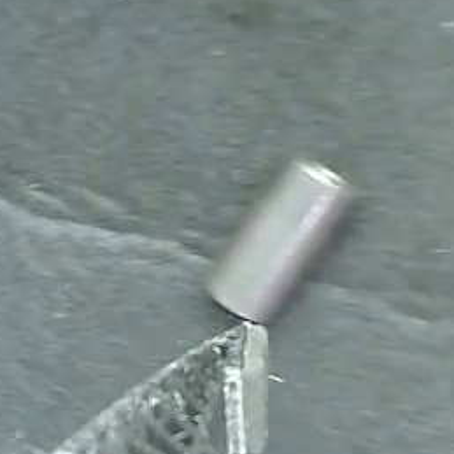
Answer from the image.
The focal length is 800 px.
Tell me how wide the grey metal sleeve at [290, 225] is. (Unit: millimeters)
Answer: ~19 mm
What's the end-to-end length of the grey metal sleeve at [290, 225], in millimeters?
Answer: ~42 mm
